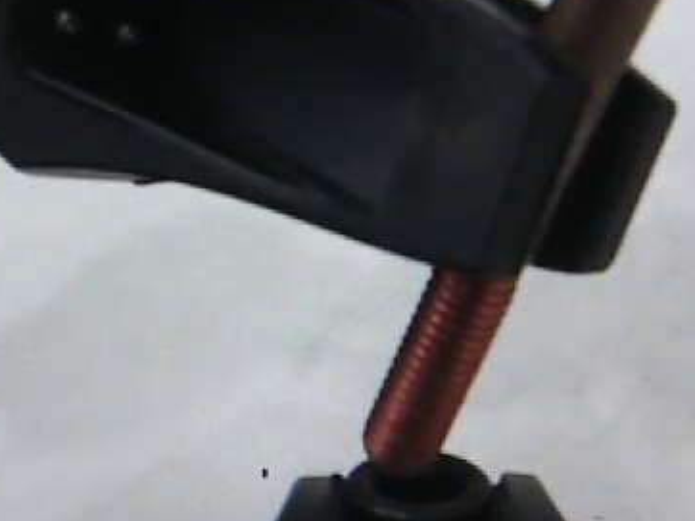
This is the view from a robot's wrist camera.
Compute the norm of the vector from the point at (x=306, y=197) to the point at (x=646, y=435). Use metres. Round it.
0.23
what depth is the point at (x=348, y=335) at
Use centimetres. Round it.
37
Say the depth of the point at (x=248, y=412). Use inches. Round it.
15
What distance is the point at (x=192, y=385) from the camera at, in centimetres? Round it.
40
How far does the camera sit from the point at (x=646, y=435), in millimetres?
296
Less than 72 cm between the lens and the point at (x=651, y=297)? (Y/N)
Y
